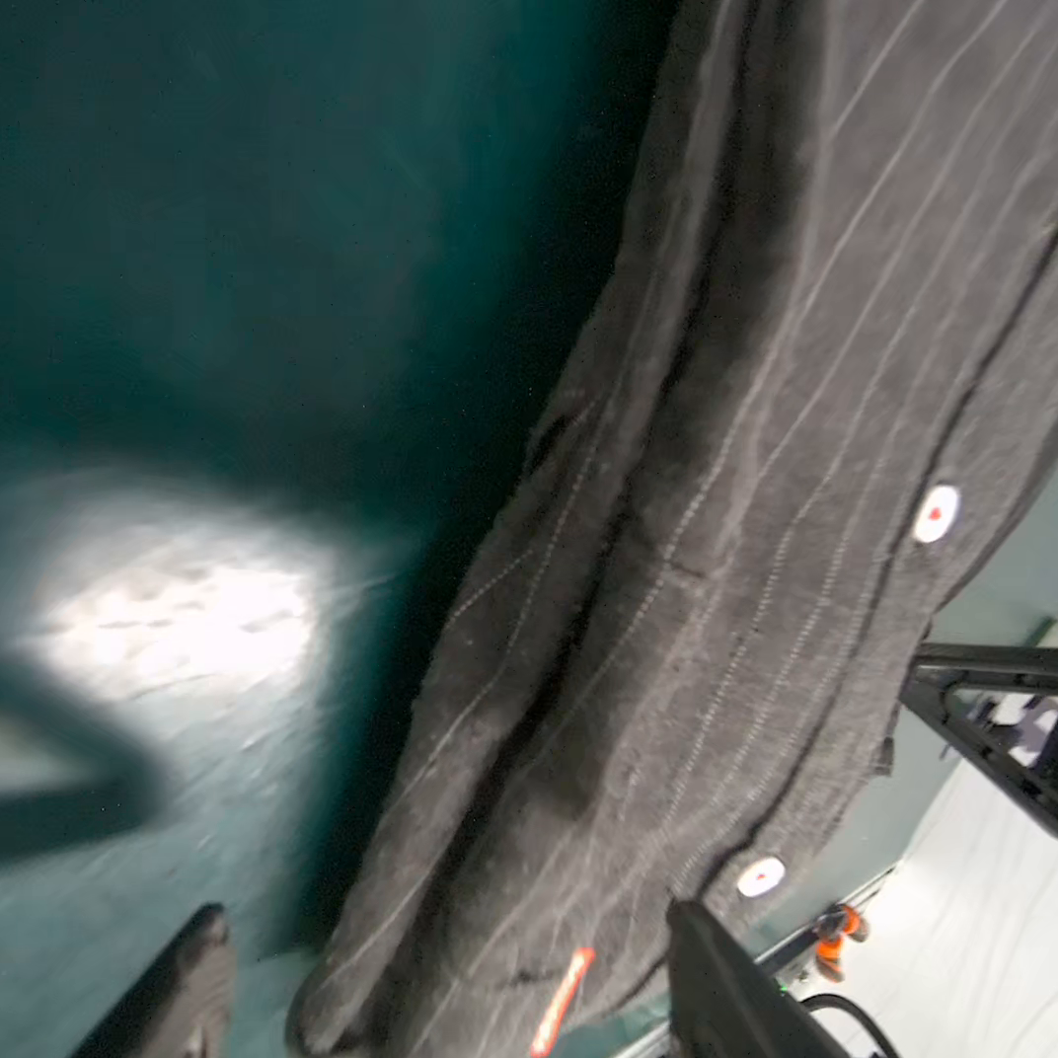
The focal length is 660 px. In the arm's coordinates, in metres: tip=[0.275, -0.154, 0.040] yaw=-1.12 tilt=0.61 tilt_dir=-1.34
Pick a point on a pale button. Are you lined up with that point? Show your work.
Pale button: at (764, 873)
Where the gripper would land if lowered vertically: (393, 878)
Error right in the image: about 0.082 m
Error up in the image: about -0.043 m
Image right, in the arm's axes = (cos(yaw), sin(yaw)) = (cos(-1.12), sin(-1.12)) = (0.436, -0.900)
Image up, in the arm's axes = (-sin(yaw), cos(yaw)) = (0.900, 0.436)
Move = error right * image right + error up * image up = 0.082 * (0.436, -0.900) + (-0.043) * (0.900, 0.436) = (-0.003, -0.093) m
Target = tip + move = (0.275, -0.154) + (-0.003, -0.093) = (0.272, -0.247) m
Distance to move = sqrt((-0.003)^2 + (-0.093)^2) = 0.093 m
Lined up (within 0.02 m)? 0.093 >= 0.02, so no
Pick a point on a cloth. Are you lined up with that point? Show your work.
Cloth: at (902, 253)
Where the gripper would land if lowered vertically: (393, 878)
Error right in the image: about 0.089 m
Error up in the image: about 0.077 m
Image right, in the arm's axes = (cos(yaw), sin(yaw)) = (cos(-1.12), sin(-1.12)) = (0.436, -0.900)
Image up, in the arm's axes = (-sin(yaw), cos(yaw)) = (0.900, 0.436)
Move = error right * image right + error up * image up = 0.089 * (0.436, -0.900) + 0.077 * (0.900, 0.436) = (0.108, -0.047) m
Target = tip + move = (0.275, -0.154) + (0.108, -0.047) = (0.383, -0.201) m
Distance to move = sqrt(0.108^2 + (-0.047)^2) = 0.118 m
Lined up (within 0.02 m)? 0.118 >= 0.02, so no
